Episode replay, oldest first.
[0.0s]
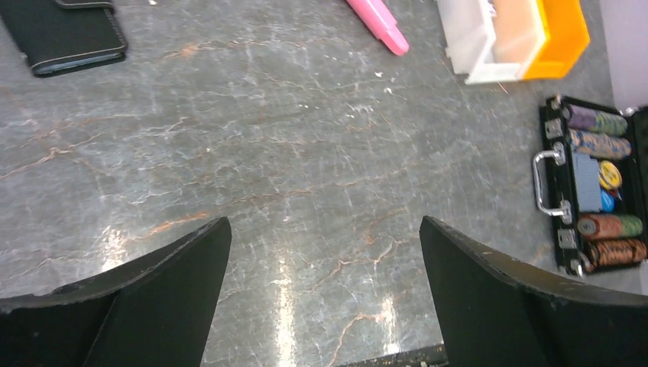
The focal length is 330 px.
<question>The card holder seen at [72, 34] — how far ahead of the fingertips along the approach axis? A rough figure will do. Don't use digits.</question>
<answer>twenty centimetres</answer>
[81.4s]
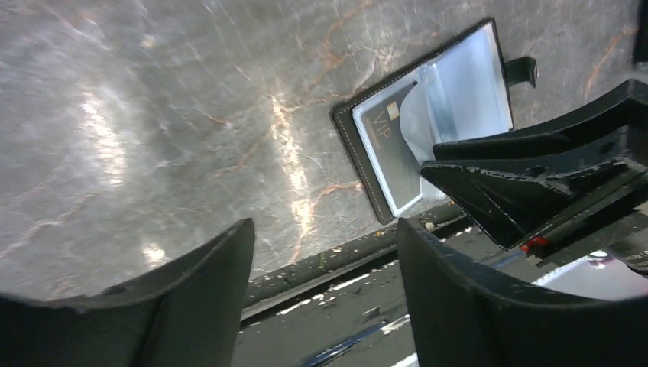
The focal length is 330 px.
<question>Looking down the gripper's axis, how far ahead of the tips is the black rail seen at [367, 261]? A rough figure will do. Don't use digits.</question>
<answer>five centimetres</answer>
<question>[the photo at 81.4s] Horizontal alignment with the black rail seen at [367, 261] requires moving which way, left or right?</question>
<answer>right</answer>
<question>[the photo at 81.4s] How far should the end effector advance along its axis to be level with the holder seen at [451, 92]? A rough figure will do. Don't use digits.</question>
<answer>fourteen centimetres</answer>
